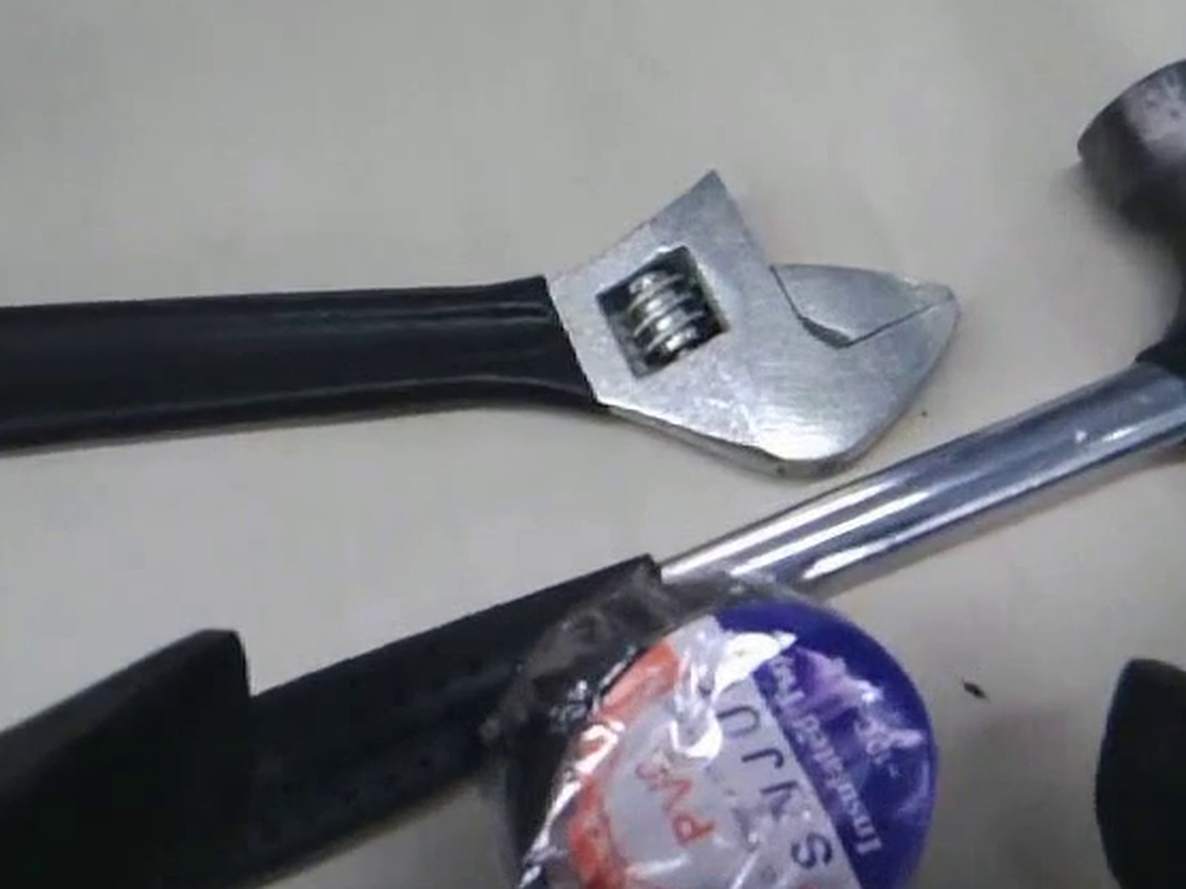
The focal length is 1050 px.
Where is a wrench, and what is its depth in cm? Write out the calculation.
Pixel: (777, 367)
Edges: (88, 303), (952, 330)
Size in the image = √((952 − 88)² + (330 − 303)²) = 864 px
Physical size ≈ 14.3 cm
Distance from the camera = focal length × physical size ÷ size in the image = 1050 × 14.3 ÷ 864 = 17.4 cm
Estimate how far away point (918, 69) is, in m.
0.192
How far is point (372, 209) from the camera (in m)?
0.186
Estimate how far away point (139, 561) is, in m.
0.167
